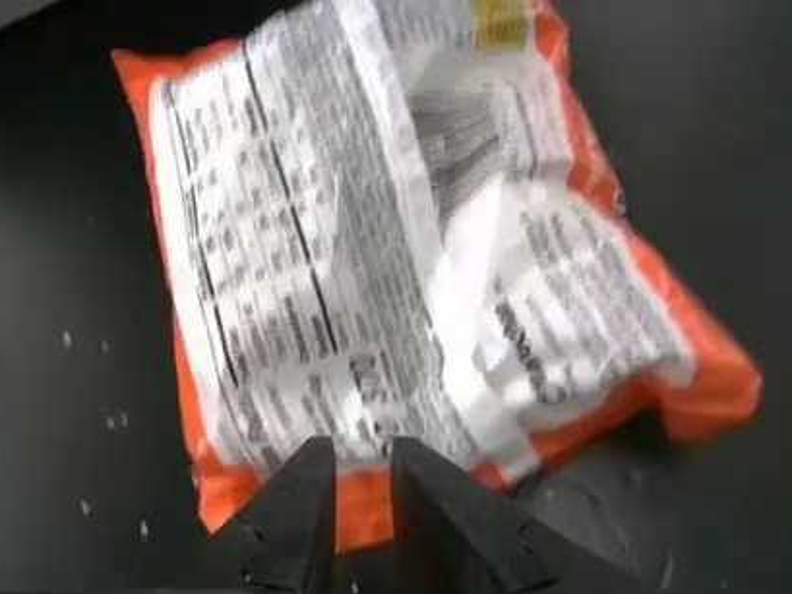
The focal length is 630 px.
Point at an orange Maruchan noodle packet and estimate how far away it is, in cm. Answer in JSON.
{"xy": [426, 297], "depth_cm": 12.3}
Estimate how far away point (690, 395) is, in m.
0.119
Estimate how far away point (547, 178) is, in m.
0.130
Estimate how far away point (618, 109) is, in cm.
17.8
